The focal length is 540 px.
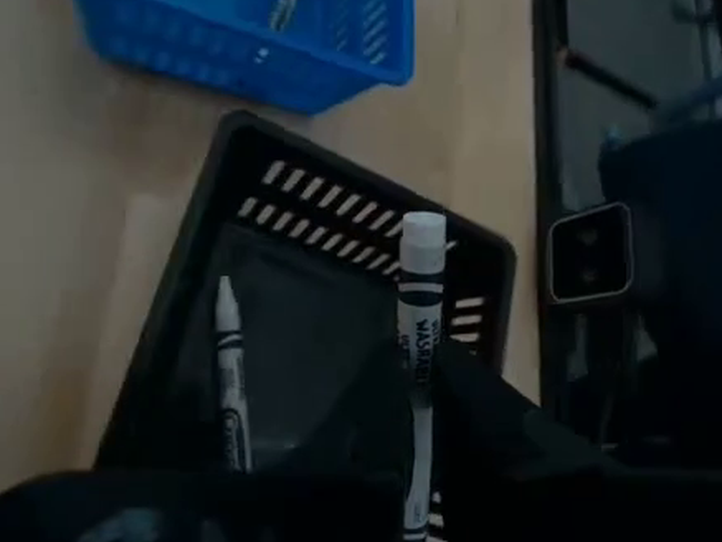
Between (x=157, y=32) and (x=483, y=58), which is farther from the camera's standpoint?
(x=483, y=58)

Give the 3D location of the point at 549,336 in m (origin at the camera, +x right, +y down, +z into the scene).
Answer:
(0.094, 0.033, 0.266)

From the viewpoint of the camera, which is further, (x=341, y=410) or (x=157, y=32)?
(x=157, y=32)

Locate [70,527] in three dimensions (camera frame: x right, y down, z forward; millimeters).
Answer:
(-19, 17, 35)

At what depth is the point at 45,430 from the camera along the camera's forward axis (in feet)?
0.53

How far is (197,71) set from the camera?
190 millimetres

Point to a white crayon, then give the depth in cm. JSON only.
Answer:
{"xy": [417, 329], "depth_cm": 9.9}

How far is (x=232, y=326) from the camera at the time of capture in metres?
0.18

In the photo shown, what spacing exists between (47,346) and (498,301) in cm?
15.1

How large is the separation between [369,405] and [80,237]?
0.471ft

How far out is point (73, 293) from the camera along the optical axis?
17.4cm

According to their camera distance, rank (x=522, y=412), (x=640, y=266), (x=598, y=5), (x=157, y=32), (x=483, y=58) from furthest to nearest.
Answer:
(x=598, y=5) → (x=483, y=58) → (x=640, y=266) → (x=157, y=32) → (x=522, y=412)

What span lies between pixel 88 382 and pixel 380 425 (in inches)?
5.36

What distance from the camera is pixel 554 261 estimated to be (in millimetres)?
266

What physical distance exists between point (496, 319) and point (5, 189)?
17.0cm

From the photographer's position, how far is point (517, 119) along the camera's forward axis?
0.29 meters

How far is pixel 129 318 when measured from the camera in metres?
0.18

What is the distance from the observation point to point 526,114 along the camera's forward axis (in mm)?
300
